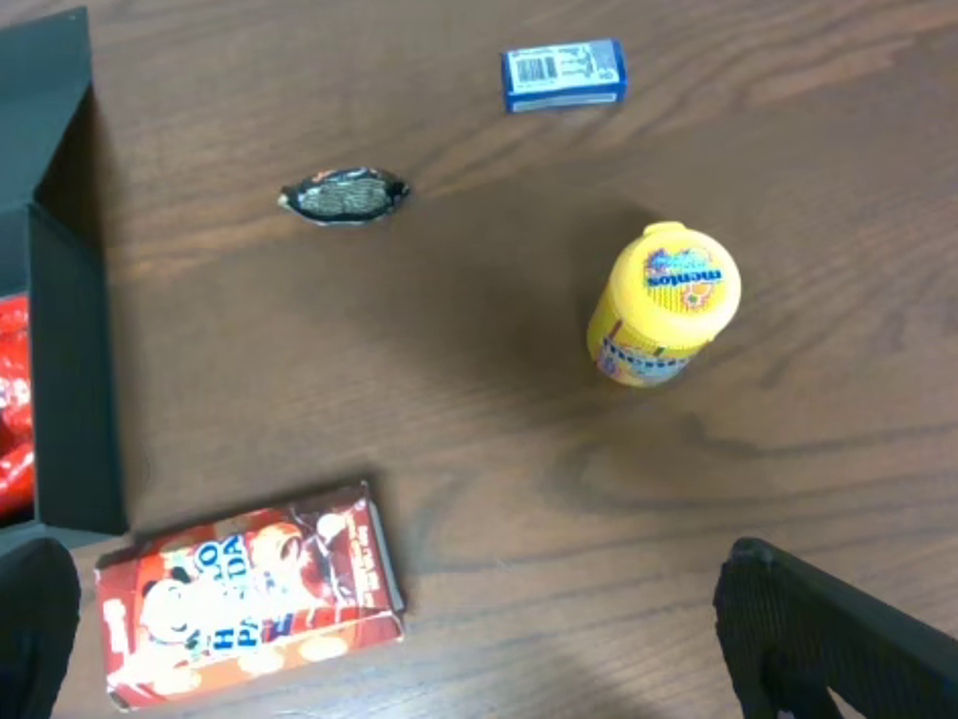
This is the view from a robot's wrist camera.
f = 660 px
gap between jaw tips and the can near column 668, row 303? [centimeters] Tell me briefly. It measures 24.0 cm.
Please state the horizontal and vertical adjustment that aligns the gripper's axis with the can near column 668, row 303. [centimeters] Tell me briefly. Move 12.2 cm right and 3.2 cm down.
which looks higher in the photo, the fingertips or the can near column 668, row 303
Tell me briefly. The can near column 668, row 303 is higher in the photo.
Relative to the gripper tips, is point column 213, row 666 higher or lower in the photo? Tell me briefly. In the photo, point column 213, row 666 appears lower than the gripper tips.
